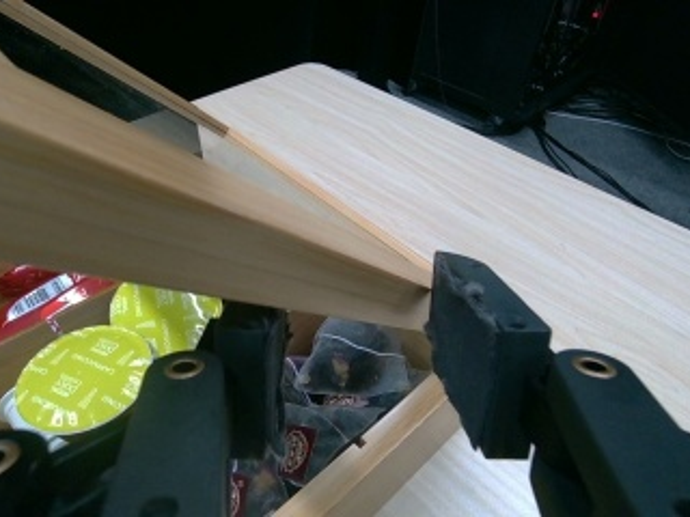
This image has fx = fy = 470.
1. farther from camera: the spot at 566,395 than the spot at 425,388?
no
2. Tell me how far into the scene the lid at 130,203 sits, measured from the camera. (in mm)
approximately 50 mm
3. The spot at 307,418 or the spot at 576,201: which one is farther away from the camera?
the spot at 576,201
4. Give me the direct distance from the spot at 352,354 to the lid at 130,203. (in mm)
approximately 176 mm
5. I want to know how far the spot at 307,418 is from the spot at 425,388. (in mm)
approximately 51 mm
